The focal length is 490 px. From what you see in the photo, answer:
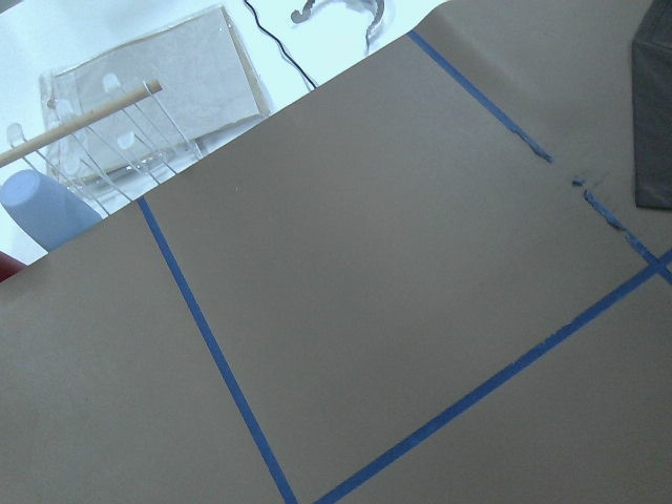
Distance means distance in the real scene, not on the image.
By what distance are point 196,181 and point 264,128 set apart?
0.345ft

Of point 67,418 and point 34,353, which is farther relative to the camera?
point 34,353

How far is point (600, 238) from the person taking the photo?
1.574ft

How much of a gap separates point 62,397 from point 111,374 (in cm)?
5.7

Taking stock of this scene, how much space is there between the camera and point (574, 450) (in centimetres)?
40.9

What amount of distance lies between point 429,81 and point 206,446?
47.7cm

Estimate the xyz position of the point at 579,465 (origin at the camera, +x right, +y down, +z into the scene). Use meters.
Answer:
(0.202, 0.175, 0.404)

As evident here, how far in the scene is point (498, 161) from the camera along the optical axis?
1.750 feet

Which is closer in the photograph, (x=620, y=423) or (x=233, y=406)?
(x=620, y=423)

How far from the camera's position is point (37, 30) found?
0.91 metres

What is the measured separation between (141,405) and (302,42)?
0.60 meters

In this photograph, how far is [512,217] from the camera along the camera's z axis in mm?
503

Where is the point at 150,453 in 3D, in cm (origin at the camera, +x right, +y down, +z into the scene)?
(-17.8, 19.0, 46.8)

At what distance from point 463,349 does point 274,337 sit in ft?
0.61

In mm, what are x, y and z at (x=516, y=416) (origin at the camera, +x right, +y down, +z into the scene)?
(157, 141, 428)

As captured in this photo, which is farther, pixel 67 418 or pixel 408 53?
pixel 408 53

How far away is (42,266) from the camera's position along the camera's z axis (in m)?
0.58

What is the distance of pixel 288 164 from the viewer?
0.58 meters

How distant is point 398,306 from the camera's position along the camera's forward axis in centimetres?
48.6

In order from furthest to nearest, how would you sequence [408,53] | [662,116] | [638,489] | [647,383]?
[408,53] > [662,116] > [647,383] > [638,489]

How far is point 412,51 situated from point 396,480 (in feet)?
1.62

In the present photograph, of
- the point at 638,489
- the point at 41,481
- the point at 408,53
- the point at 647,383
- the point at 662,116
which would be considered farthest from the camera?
the point at 408,53

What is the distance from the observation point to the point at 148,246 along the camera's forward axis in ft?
1.85
